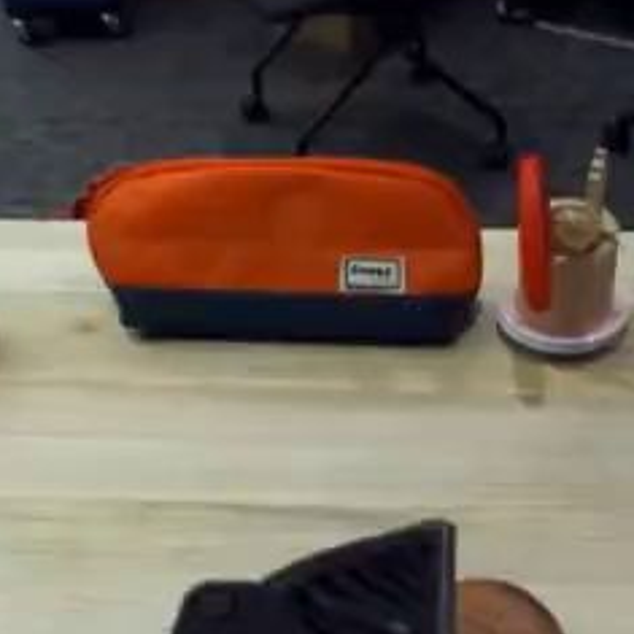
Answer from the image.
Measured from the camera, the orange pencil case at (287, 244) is 57.5 cm away.
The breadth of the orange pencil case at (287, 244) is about 10.7 cm.
